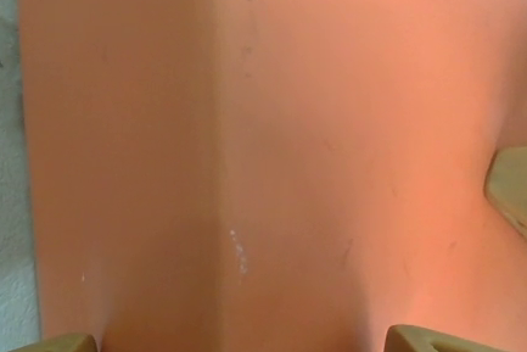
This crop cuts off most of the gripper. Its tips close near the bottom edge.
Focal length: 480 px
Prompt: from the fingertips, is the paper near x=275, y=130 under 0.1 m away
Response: Yes.

